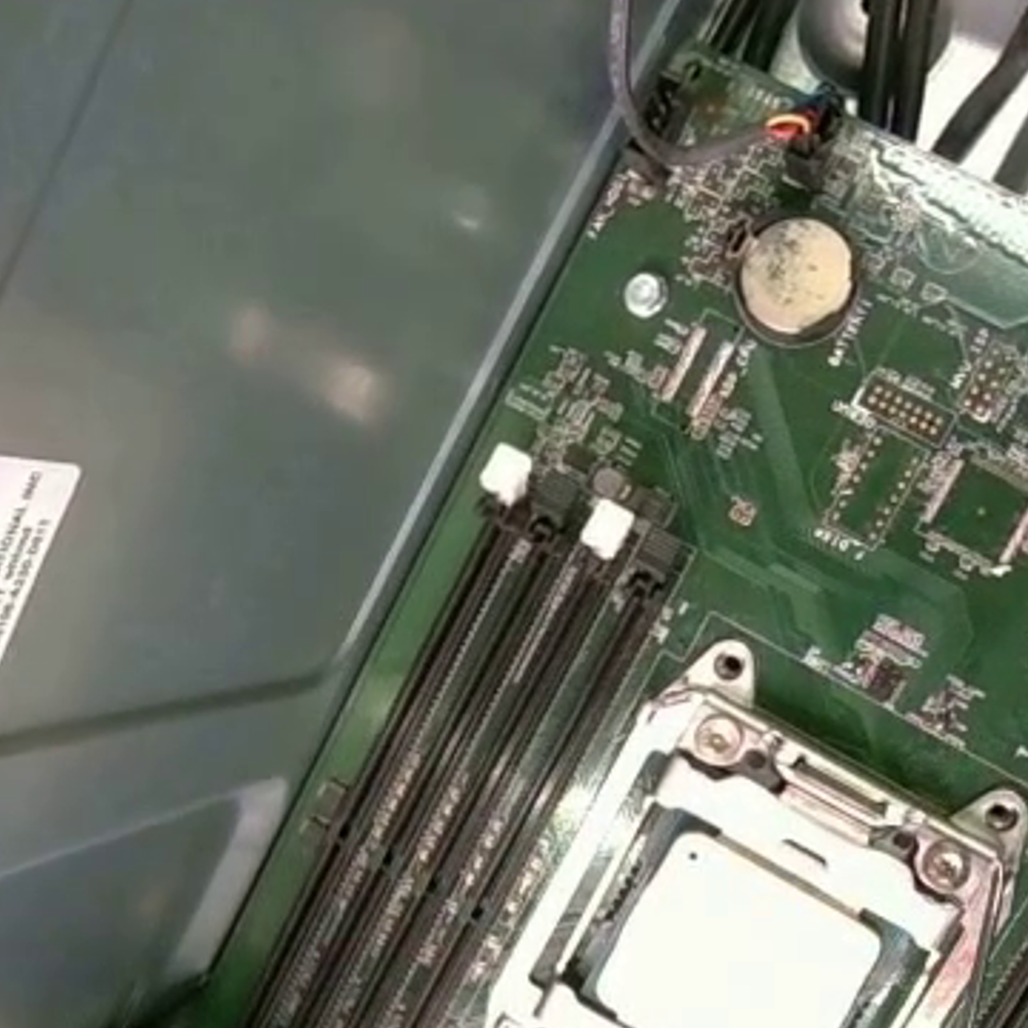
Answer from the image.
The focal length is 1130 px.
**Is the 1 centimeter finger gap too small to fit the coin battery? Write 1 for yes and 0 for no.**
1

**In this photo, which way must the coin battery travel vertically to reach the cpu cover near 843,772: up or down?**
down

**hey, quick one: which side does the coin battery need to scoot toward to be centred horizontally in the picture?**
left

